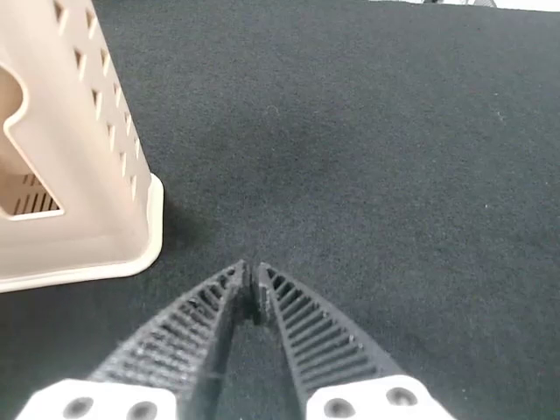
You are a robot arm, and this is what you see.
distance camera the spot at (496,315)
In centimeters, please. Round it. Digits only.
19
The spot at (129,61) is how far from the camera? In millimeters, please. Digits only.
320
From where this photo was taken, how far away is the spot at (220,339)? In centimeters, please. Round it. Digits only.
10
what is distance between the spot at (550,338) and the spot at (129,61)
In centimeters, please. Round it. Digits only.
33
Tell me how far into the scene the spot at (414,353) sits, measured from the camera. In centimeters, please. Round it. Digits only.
18
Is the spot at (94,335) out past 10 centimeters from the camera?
yep
